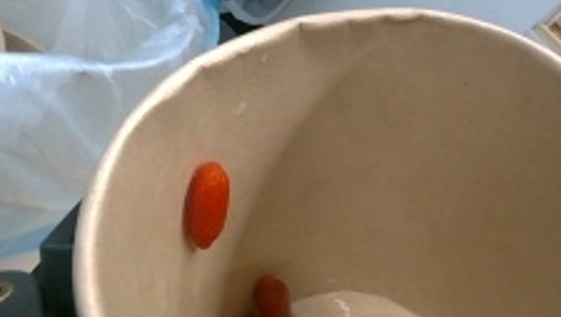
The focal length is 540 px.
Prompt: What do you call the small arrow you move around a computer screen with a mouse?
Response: The cursor, or pointer.

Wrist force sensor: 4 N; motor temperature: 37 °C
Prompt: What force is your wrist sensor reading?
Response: 4 N

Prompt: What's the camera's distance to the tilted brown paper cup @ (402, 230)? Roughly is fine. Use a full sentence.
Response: The distance from the camera to the tilted brown paper cup @ (402, 230) is 128 millimetres.

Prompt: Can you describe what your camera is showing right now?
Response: I'm looking into a large light-brown container with a couple of small orange-red, oblong items inside, and there is clear plastic outside it on the left.

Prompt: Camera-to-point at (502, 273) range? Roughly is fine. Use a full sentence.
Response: The point at (502, 273) is at a depth of 103 millimetres.

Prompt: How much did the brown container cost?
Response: I can't tell from a photo.

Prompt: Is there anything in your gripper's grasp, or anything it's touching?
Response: I can't see my gripper holding or touching anything in this view.

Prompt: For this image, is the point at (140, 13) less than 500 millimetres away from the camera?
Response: Yes.

